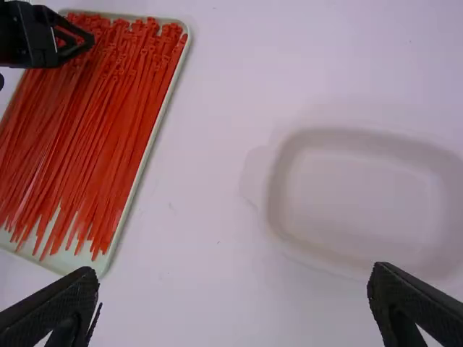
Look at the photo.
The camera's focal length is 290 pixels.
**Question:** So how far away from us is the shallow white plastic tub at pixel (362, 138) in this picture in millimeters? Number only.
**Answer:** 295

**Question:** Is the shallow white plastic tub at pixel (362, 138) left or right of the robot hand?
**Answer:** right

